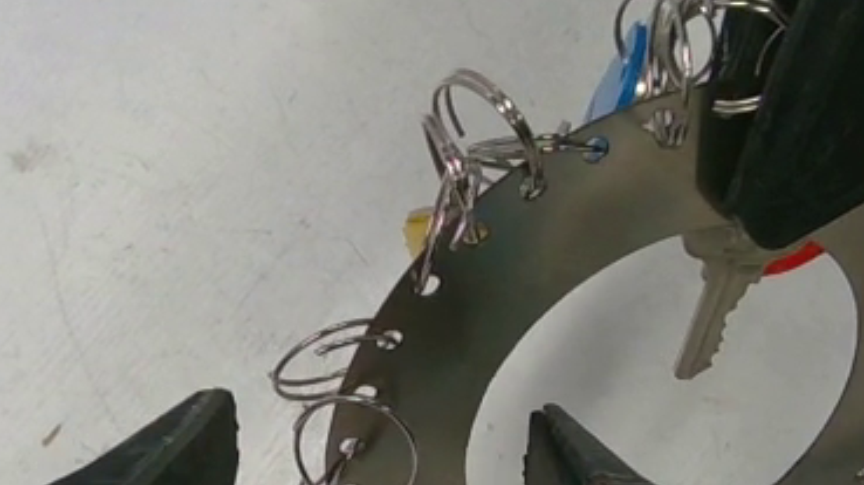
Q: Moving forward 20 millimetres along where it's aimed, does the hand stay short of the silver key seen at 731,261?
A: Yes.
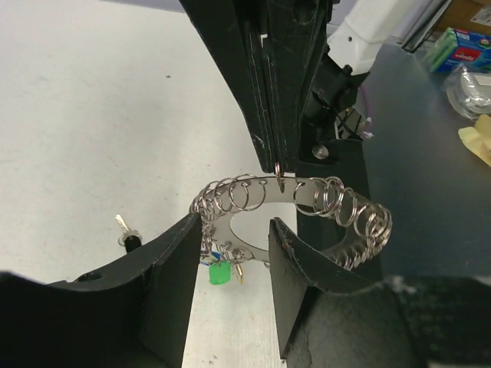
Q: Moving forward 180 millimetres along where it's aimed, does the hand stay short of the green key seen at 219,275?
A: No.
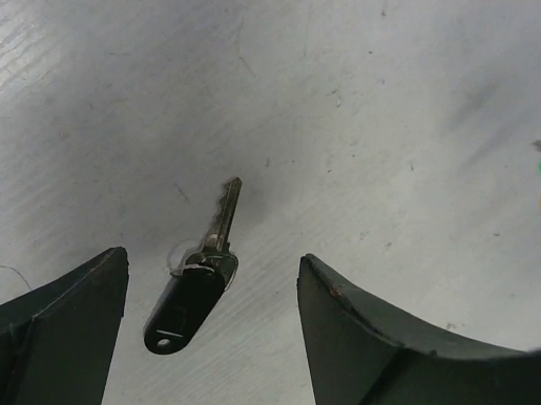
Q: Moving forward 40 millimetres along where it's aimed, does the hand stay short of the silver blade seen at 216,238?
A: No.
